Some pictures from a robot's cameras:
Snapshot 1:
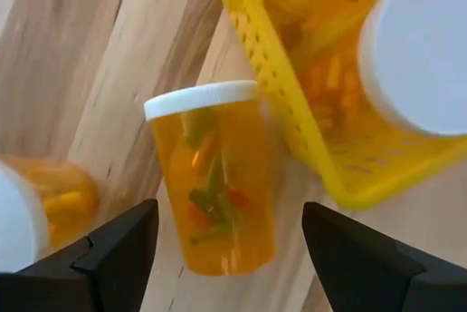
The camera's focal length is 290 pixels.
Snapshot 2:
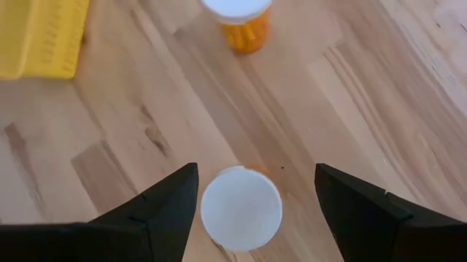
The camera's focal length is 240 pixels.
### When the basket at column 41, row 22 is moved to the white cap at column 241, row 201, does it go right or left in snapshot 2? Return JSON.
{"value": "right"}

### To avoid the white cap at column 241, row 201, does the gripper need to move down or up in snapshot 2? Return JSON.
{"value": "up"}

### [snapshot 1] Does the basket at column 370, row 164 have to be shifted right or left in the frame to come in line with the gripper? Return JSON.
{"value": "left"}

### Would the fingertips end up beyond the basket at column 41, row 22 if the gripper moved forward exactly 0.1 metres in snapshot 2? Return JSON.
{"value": true}

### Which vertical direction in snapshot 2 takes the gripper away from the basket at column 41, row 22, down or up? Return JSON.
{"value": "down"}

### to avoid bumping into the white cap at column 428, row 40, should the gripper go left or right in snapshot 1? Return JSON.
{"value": "left"}

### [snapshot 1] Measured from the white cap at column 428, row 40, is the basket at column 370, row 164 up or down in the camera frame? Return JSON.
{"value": "down"}

